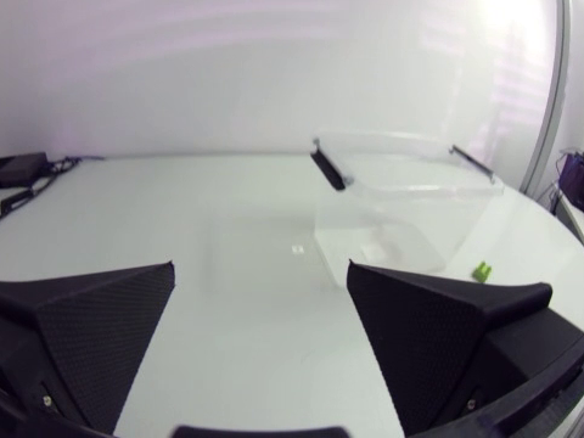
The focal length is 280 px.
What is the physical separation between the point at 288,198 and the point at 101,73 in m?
0.582

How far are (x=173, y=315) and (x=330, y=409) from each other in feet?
0.732

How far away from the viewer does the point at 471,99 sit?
777 mm

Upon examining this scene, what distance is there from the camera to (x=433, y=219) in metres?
0.358

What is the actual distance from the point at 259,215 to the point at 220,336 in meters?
0.260

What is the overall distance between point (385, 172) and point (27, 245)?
689mm

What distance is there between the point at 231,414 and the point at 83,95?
785 millimetres

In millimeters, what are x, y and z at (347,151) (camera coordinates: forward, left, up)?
(436, -92, 109)

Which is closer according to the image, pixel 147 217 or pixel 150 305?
pixel 150 305

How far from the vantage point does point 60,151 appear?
591mm

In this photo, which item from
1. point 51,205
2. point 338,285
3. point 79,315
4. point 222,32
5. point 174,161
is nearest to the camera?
point 79,315

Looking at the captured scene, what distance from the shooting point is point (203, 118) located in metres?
0.658

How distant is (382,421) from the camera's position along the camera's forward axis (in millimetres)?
233

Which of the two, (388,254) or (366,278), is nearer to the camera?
(366,278)

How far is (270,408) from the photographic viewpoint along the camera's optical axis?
241 mm

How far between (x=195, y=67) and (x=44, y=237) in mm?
523

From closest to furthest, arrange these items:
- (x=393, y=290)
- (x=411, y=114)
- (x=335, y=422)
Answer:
1. (x=393, y=290)
2. (x=335, y=422)
3. (x=411, y=114)

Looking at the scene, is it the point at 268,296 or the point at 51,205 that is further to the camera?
the point at 51,205

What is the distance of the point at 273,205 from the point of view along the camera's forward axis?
552 millimetres

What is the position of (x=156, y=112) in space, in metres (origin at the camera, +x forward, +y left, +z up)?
(0.617, 0.350, 0.276)

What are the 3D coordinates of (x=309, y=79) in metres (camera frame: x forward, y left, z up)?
(0.656, -0.054, 0.361)

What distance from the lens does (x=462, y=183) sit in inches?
16.61

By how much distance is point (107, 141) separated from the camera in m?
0.623
